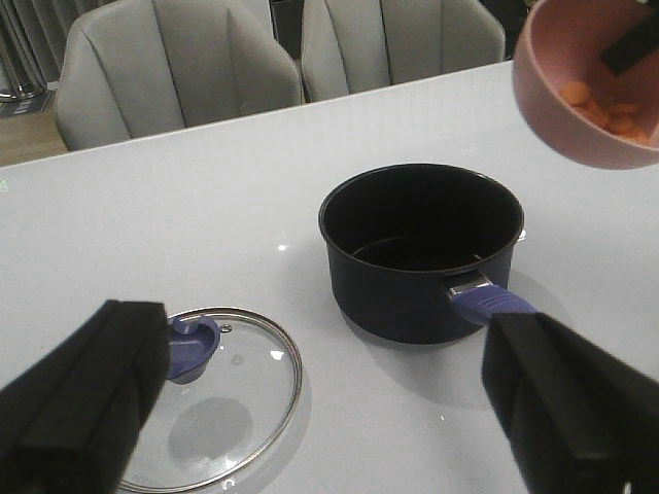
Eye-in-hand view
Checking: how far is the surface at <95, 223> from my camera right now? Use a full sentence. The surface at <95, 223> appears at a camera distance of 63.3 centimetres.
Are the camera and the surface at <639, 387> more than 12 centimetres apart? no
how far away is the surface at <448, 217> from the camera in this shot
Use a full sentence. The distance from the camera to the surface at <448, 217> is 50.3 centimetres.
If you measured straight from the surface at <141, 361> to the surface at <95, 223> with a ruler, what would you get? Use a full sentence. As the crow flies, the surface at <141, 361> to the surface at <95, 223> is 60.8 centimetres.
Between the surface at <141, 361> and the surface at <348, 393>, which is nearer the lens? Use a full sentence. In the comparison between the surface at <348, 393> and the surface at <141, 361>, the closer to the camera is the surface at <141, 361>.
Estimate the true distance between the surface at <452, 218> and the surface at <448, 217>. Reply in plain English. Straight-line distance, the surface at <452, 218> to the surface at <448, 217>: 0.5 centimetres.
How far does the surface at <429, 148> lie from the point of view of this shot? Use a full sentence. The range from the camera to the surface at <429, 148> is 72.2 centimetres.
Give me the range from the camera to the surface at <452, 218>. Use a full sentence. As far as I can tell, the surface at <452, 218> is 50.0 centimetres from the camera.
